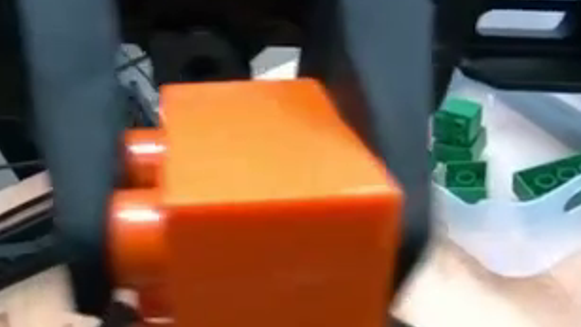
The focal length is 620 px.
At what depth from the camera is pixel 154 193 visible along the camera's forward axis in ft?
0.200

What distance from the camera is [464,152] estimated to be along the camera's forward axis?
53.2 centimetres

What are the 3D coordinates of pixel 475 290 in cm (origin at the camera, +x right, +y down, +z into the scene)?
(13.0, 9.1, 46.0)

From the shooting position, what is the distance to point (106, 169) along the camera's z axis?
0.205 ft

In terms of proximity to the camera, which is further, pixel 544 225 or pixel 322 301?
pixel 544 225

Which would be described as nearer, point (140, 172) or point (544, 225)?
point (140, 172)

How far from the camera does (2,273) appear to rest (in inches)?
22.17

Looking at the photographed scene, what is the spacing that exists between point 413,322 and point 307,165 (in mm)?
412

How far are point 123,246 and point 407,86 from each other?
0.130ft

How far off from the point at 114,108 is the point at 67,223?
1.5 cm

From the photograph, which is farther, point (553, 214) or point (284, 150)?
point (553, 214)

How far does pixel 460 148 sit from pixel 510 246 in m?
0.106

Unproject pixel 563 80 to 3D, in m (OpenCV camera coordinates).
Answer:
(0.059, -0.018, 0.152)

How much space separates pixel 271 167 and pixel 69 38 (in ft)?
0.103

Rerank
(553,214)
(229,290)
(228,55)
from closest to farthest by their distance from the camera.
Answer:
(229,290)
(228,55)
(553,214)

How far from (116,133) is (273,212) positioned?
2.2 centimetres

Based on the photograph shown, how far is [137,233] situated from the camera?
57 mm

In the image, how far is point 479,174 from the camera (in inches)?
20.56

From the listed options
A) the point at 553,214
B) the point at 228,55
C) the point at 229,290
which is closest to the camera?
the point at 229,290

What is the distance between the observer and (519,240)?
0.448 m

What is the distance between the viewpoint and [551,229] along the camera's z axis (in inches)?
17.49

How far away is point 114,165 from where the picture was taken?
2.49 inches

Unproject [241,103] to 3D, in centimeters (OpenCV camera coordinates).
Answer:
(-0.6, -0.7, 7.7)
